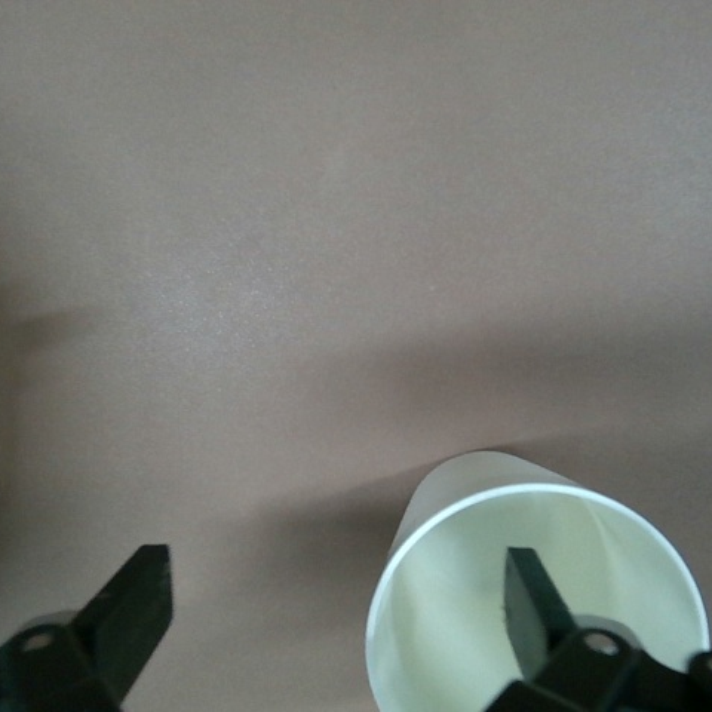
Operator: What is the Euclidean distance from the gripper fingertips to the white cup near (x=439, y=653) (centimeters)? Answer in JSON.
Robot: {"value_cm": 4.8}
